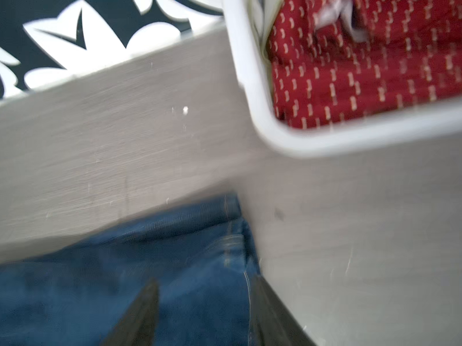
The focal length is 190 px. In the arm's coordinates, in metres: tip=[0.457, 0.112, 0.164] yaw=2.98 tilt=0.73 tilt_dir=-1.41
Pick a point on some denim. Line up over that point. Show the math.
Denim: at (58, 298)
Going straight down, the gripper lands at: (236, 250)
Offset right in the image: about -0.229 m
Offset up in the image: about -0.061 m
Image right, in the arm's axes = (cos(yaw), sin(yaw)) = (cos(2.98), sin(2.98)) = (-0.987, 0.161)
Image up, in the arm's axes = (-sin(yaw), cos(yaw)) = (-0.161, -0.987)
Move = offset right * image right + offset up * image up = -0.229 * (-0.987, 0.161) + (-0.061) * (-0.161, -0.987) = (0.236, 0.023) m
Goal = tip + move = (0.457, 0.112) + (0.236, 0.023) = (0.693, 0.135) m
Length of the move = sqrt(0.236^2 + 0.023^2) = 0.237 m
Already lined up (within 0.02 m)? 0.237 >= 0.02, so no
